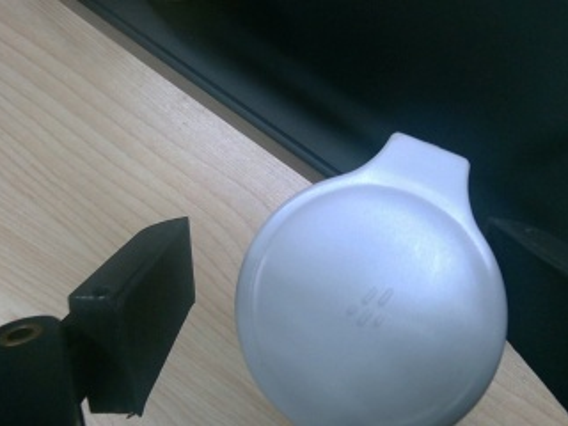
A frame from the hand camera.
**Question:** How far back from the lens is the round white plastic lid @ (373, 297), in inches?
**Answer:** I'd estimate 3.0 inches.

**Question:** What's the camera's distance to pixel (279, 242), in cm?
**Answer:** Roughly 8.1 centimetres from the viewpoint.

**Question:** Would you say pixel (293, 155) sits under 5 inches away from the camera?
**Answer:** no

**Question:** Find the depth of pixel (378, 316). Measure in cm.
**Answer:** The depth is 7.6 centimetres.

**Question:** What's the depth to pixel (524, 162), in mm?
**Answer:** About 227 millimetres.

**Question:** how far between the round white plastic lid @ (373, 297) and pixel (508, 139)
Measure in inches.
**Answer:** Roughly 8.0 inches.

